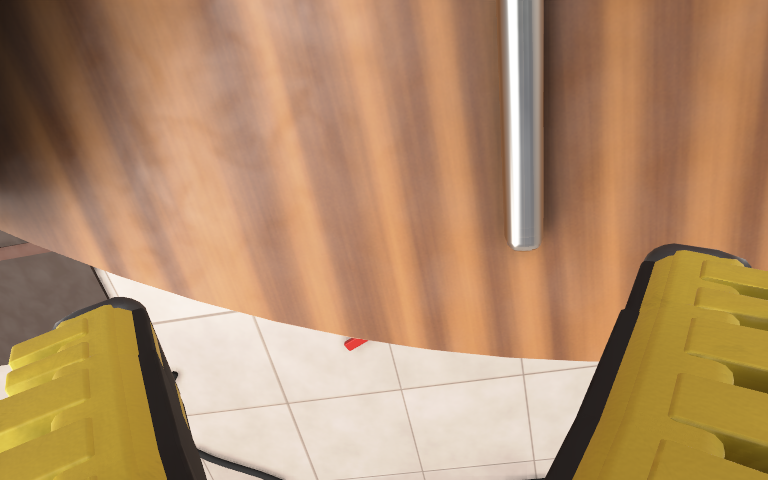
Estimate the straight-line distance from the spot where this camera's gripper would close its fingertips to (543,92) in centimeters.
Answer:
21.0

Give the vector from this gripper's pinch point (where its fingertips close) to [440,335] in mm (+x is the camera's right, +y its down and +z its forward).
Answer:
(37, 44, 260)

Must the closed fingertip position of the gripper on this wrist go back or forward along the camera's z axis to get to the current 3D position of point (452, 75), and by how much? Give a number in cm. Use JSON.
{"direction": "forward", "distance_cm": 17.8}

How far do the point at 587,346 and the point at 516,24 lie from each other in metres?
0.222

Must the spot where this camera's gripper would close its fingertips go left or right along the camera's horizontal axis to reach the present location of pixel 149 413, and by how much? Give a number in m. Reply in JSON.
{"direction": "left", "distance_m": 0.038}

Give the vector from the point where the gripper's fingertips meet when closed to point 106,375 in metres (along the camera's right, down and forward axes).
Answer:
(-0.048, 0.001, -0.025)

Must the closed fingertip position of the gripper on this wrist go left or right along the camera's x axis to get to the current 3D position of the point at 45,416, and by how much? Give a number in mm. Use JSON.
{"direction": "left", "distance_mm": 53}

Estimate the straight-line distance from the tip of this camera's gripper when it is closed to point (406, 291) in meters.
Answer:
0.245

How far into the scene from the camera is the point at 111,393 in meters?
0.087

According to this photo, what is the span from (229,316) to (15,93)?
1.027 metres

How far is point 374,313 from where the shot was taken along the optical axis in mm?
371

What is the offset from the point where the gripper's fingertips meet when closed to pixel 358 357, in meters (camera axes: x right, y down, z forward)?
(-0.063, 0.263, 1.213)

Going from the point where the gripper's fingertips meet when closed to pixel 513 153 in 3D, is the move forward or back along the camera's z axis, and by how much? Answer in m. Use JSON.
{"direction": "forward", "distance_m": 0.175}

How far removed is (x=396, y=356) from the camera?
132.1cm

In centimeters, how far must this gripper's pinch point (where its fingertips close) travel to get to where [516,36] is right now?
19.9

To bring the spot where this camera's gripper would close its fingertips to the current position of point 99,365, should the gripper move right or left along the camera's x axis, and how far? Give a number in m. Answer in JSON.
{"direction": "left", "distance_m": 0.050}

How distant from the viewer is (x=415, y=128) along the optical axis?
0.309 meters

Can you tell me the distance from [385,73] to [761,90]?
0.199 m

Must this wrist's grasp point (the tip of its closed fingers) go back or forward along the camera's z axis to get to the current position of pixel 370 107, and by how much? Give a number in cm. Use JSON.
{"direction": "forward", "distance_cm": 18.9}

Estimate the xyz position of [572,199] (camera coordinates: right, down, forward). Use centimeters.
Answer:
(11.1, -2.4, 32.4)
